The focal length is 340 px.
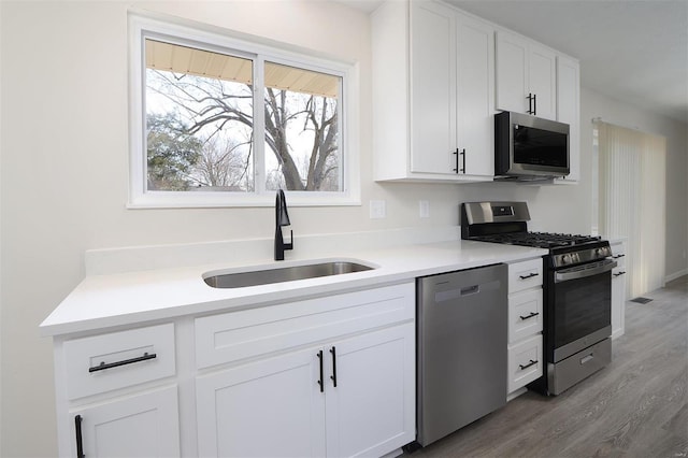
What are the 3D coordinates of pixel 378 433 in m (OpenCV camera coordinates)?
(0.15, 0.88, 1.44)

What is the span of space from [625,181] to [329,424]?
4.74 meters

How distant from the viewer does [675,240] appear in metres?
5.36

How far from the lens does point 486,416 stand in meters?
1.87

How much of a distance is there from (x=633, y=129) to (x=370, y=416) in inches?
192

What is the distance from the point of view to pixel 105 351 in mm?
929

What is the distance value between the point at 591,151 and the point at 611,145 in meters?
0.44

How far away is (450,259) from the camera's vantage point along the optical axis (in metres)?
1.72

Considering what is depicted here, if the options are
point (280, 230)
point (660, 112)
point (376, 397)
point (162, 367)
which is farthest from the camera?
point (660, 112)

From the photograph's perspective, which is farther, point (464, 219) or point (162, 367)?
point (464, 219)

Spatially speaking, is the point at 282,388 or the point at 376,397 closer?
the point at 282,388

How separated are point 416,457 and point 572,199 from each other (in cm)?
316

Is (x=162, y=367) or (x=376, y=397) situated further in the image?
(x=376, y=397)

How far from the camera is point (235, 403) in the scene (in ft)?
3.68

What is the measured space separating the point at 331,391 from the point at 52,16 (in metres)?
1.89

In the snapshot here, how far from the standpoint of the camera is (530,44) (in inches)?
96.3

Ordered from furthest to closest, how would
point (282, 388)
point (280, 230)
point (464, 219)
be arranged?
point (464, 219)
point (280, 230)
point (282, 388)

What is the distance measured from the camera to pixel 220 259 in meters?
1.72

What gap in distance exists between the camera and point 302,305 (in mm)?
1233

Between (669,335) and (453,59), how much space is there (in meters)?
3.14

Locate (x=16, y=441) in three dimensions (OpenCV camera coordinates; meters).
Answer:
(-1.32, 0.86, 1.36)

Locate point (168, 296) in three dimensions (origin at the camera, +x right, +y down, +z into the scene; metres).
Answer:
(-0.58, 0.22, 1.11)

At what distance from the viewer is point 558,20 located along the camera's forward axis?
2258 millimetres
